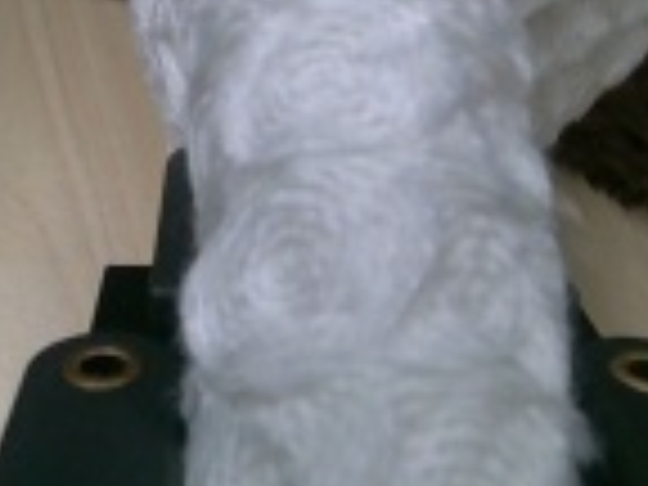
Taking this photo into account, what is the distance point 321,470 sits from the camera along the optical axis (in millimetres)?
62

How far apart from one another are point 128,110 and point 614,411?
0.147m

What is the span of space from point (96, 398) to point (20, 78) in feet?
0.477

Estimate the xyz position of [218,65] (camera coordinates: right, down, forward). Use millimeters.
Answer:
(-9, -14, 78)

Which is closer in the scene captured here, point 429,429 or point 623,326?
point 429,429

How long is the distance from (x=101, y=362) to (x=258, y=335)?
0.058ft

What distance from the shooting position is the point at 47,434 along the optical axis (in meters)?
0.069

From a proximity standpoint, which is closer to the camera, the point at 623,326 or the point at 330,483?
the point at 330,483

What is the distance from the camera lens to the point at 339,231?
2.69 inches

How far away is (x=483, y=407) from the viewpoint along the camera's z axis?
2.52 inches

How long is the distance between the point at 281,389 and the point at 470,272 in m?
0.015

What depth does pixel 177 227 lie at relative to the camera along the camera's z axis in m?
0.092

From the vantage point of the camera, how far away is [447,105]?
0.073 metres

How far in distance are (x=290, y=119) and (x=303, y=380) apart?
2.0 cm

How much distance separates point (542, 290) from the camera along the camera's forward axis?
0.072m

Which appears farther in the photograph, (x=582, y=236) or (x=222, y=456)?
(x=582, y=236)

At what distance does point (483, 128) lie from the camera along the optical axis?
74 mm

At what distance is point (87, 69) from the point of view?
20.6cm

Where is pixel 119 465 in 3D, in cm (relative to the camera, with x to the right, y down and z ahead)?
(-1.4, 1.5, 6.7)

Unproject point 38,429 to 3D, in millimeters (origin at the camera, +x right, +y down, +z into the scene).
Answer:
(-20, 13, 69)
